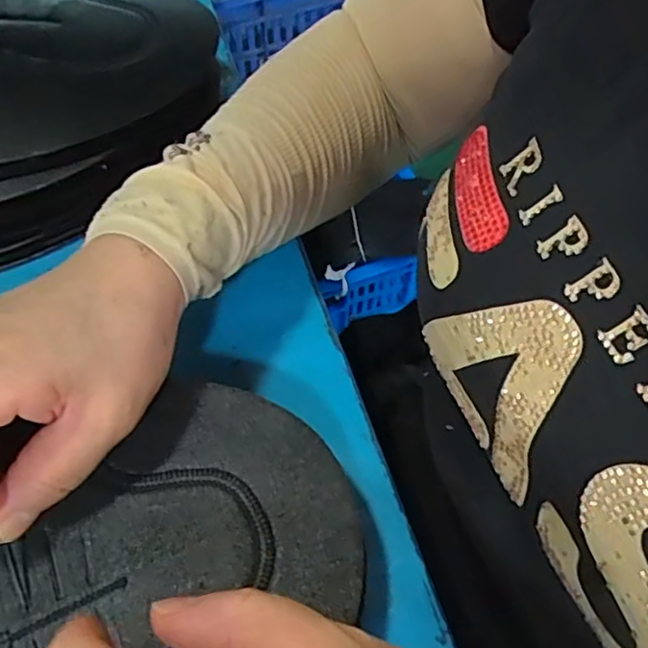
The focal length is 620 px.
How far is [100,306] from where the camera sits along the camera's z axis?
20.5cm

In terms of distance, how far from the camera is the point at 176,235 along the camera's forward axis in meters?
0.232

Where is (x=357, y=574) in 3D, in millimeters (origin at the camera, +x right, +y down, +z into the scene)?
(11, 88, 217)

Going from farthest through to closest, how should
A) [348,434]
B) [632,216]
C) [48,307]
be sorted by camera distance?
1. [348,434]
2. [48,307]
3. [632,216]

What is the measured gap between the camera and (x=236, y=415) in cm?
24.8

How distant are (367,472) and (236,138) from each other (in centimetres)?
15.8

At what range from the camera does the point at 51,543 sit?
0.218 m

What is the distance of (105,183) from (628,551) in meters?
0.309

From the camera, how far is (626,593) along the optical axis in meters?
0.170

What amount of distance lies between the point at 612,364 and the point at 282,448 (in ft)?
0.399

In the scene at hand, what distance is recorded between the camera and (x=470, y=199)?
0.698 feet

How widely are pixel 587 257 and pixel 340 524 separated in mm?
123

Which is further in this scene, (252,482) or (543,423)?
(252,482)

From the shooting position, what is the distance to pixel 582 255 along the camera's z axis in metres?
0.182

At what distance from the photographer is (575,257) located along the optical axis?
0.184 m

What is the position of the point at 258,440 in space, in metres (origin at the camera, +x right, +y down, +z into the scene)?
(-0.026, 0.046, 0.243)

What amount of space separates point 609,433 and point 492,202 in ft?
0.257

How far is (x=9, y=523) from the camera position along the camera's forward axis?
20.3 centimetres

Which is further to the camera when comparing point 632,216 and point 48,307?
point 48,307

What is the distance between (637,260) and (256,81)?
20.5cm

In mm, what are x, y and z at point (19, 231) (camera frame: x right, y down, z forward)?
(-168, -51, 333)

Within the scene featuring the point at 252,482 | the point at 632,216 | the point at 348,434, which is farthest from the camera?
the point at 348,434

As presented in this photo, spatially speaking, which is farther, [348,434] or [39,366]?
[348,434]
